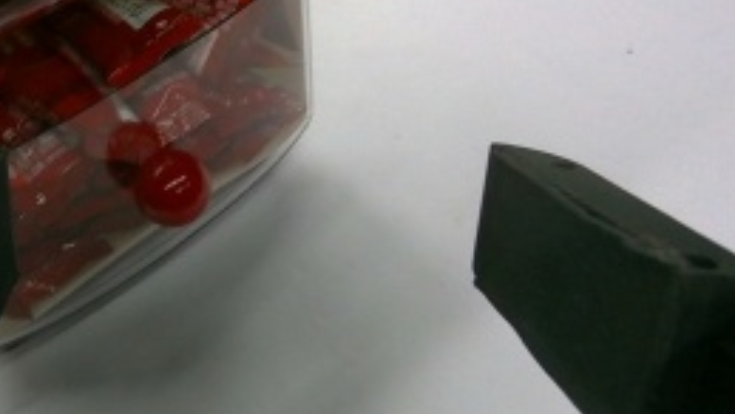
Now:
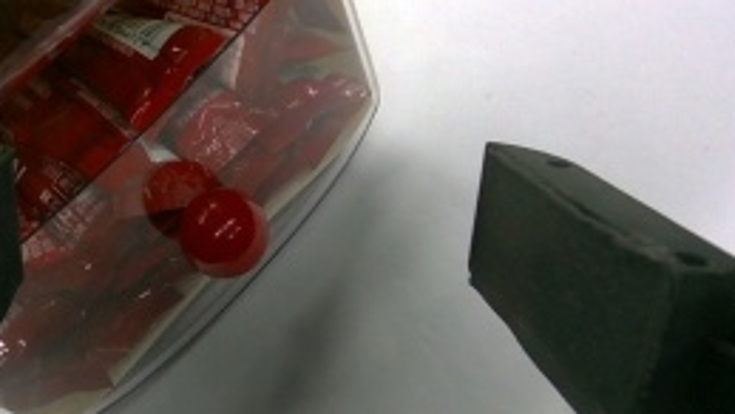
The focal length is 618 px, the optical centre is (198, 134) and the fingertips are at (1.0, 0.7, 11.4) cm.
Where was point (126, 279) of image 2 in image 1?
[69, 221]
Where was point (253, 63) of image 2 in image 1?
[220, 57]
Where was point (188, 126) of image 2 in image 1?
[153, 97]
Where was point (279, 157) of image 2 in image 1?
[223, 143]
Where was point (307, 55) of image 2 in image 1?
[263, 63]
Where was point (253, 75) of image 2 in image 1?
[217, 66]
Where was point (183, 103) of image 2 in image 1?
[152, 77]
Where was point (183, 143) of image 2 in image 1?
[146, 110]
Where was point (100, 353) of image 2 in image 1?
[28, 286]
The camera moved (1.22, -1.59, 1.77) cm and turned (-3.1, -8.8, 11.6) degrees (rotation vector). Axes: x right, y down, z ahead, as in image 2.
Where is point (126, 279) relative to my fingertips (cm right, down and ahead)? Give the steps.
Match in image 1: (69, 221)
Lens distortion: small
Without the rotation = (69, 221) rotated by (3.1, 8.8, -11.6) degrees = (182, 200)
Shift in y = 200 - 279 = -79 px
Pixels from centre = 200 - 134 = 66 px
Depth = (focal length × move down - pixels from centre × move ahead) / shift = (618 × (-1.59) - 66 × 1.77) / (-79) = (-982.62 - 116.82) / (-79) = -1099.44 / (-79) = 13.9 cm
Right of the camera = (x - centre x) × depth / focal length = (126 - 198) × 13.9 / 618 = -1.6 cm
Down from the camera = (y - centre y) × depth / focal length = (279 - 134) × 13.9 / 618 = 3.3 cm
From the fingertips = (right, down, depth) - fingertips = (-1.6, 3.3, 13.9) - (1.0, 0.7, 11.4) = (-2.6, 2.6, 2.5) cm
Would the fingertips close on that exact spot? no
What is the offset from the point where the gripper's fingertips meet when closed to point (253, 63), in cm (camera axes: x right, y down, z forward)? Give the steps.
Match in image 1: (220, 57)
Lens distortion: small
Without the rotation = (220, 57) rotated by (3.1, 8.8, -11.6) degrees = (296, 9)
Shift in y = 9 - 63 = -54 px
Pixels from centre = 9 - 134 = -125 px
Depth = (focal length × move down - pixels from centre × move ahead) / shift = (618 × (-1.59) - (-125) × 1.77) / (-54) = (-982.62 - (-221.25)) / (-54) = -761.37 / (-54) = 14.1 cm
Right of the camera = (x - centre x) × depth / focal length = (253 - 198) × 14.1 / 618 = 1.3 cm
Down from the camera = (y - centre y) × depth / focal length = (63 - 134) × 14.1 / 618 = -1.6 cm
From the fingertips = (right, down, depth) - fingertips = (1.3, -1.6, 14.1) - (1.0, 0.7, 11.4) = (0.3, -2.3, 2.7) cm
Would the fingertips close on that exact spot? no
